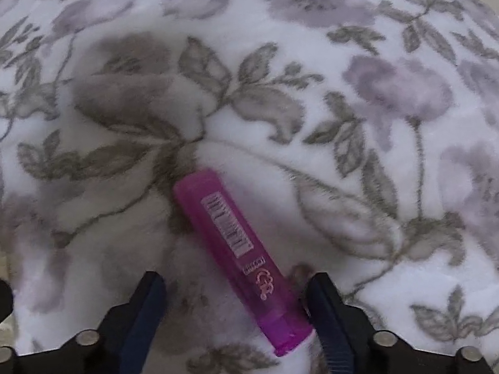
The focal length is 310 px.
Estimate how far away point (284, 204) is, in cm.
12.5
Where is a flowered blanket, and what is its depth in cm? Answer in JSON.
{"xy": [399, 142], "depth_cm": 13.7}
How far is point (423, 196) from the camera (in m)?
0.13
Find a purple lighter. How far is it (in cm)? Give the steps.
Location: (236, 249)
Edges: (224, 272), (263, 247)
Apparent size = √((263 - 224)² + (272 - 247)²) = 46 px
Actual size ≈ 1.7 cm
Distance from the camera = focal length × actual size / apparent size = 310 × 1.7 / 46 = 11.5 cm
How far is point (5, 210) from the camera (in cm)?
13.7
